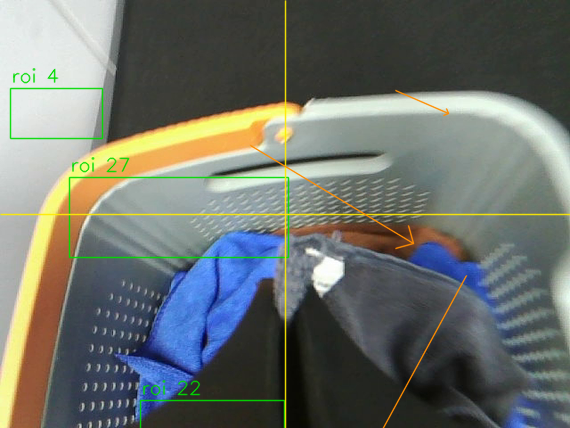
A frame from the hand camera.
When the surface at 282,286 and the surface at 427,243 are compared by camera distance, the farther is the surface at 427,243.
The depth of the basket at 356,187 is 29.9 cm.
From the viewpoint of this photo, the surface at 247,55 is 49.1 cm away.
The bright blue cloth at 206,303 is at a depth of 31.5 cm.
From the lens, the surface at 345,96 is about 45.1 cm away.
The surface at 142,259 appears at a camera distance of 31.4 cm.
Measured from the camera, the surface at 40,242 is 22.6 cm away.
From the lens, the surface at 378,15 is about 48.1 cm away.
